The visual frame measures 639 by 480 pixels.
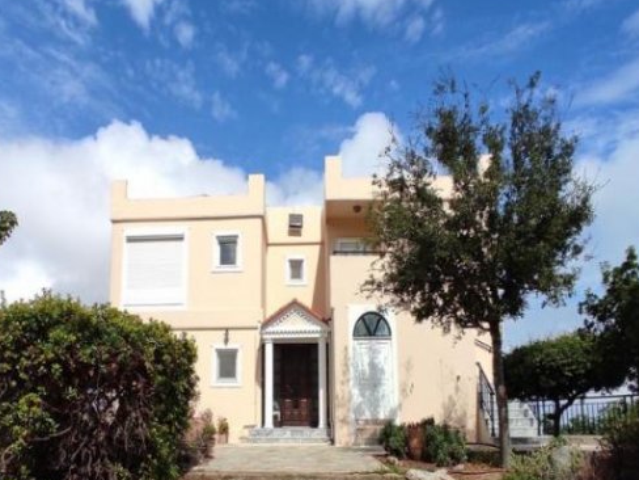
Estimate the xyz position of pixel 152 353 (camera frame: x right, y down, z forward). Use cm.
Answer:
(-213, 144, 899)

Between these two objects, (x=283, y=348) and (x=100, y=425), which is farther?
(x=283, y=348)

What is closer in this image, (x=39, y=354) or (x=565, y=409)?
(x=39, y=354)

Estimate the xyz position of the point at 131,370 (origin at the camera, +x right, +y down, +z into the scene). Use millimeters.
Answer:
(-2355, 1630, 8816)

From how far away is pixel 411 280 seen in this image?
12.8 metres

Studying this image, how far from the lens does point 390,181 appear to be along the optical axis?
13.2m

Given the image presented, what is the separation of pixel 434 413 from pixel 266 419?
4777 mm

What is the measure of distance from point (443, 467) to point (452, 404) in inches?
202

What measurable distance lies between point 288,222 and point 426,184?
34.2 ft

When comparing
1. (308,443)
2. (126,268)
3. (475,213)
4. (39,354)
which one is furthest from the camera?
(126,268)

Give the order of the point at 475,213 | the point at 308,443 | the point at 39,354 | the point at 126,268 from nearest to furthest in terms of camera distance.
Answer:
the point at 39,354
the point at 475,213
the point at 308,443
the point at 126,268

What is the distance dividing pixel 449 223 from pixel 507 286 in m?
1.52

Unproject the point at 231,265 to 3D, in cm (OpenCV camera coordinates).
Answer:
(-265, 76, 2106)

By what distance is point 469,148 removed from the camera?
1269cm

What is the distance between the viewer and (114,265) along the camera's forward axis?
21.2m

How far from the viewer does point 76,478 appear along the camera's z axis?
27.6 feet

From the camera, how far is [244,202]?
2142 centimetres

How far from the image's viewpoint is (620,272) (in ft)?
41.0

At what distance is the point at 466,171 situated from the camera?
1240cm

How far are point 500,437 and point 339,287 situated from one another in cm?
727

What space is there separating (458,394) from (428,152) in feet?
24.6

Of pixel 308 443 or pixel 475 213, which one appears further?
pixel 308 443

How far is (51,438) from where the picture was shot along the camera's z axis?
27.6 feet
